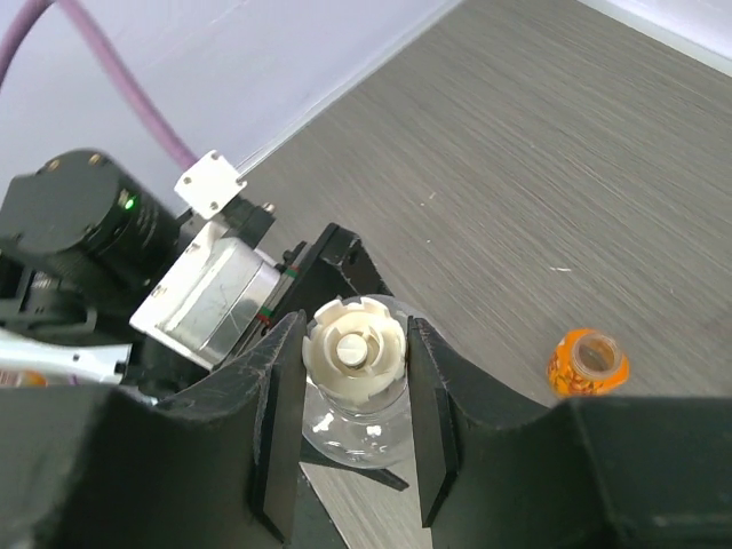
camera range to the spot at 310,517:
48.2 cm.
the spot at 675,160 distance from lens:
52.5 cm.
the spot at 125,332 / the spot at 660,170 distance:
57.9 cm.
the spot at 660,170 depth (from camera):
52.5 cm.
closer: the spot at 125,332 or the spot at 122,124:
The spot at 125,332.
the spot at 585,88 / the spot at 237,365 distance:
65.1 cm.
